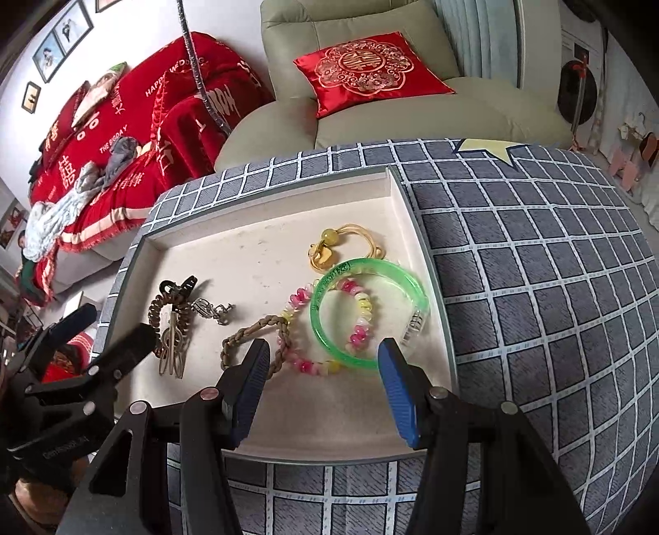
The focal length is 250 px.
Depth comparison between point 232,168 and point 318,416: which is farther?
point 232,168

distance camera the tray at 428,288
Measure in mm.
145

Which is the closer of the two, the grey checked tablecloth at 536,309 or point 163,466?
point 163,466

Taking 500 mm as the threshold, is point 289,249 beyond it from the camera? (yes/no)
no

